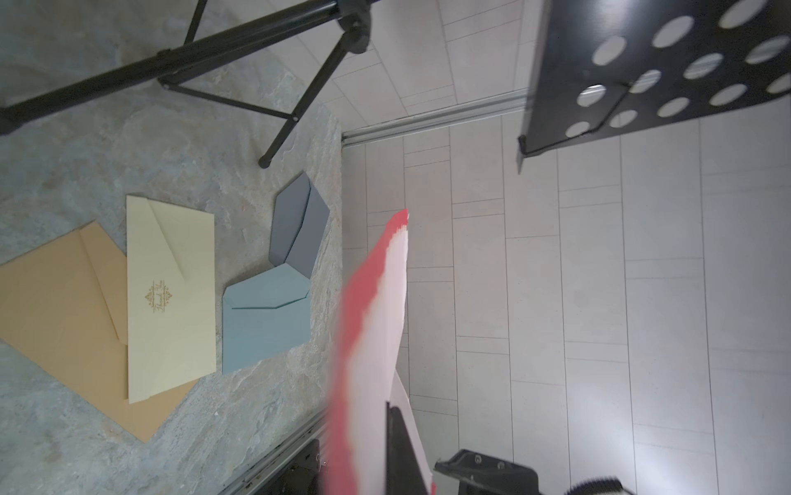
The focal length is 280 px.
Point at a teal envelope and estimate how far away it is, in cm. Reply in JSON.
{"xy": [265, 303], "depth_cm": 50.1}
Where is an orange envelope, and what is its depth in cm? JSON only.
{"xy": [64, 284], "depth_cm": 26.7}
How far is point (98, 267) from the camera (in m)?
0.290
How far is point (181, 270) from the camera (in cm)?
37.1
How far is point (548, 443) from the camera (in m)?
0.665
